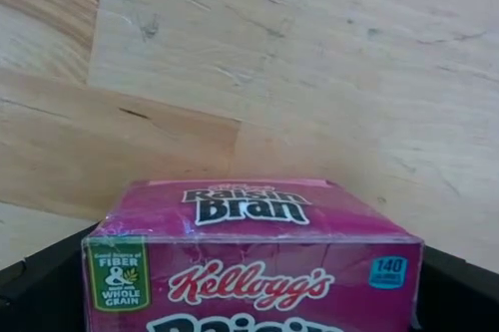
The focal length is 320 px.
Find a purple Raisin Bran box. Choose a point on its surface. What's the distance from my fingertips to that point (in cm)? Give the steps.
Where the fingertips would meet: at (234, 234), depth ~ 11.0 cm
Purple Raisin Bran box: at (251, 269), depth ~ 6.7 cm
Ahead = object depth - fingertip depth = 6.7 - 11.0 = -4.3 cm
Right of the fingertips ~ 0.0 cm
Down from the fingertips ~ 0.0 cm
Straight-line distance = sqrt(ahead**2 + right**2 + down**2) = sqrt((-4.3)**2 + 0.0**2 + 0.0**2) = 4.3 cm
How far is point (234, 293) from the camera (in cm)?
6.9
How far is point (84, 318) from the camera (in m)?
0.082
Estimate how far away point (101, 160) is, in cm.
10.4
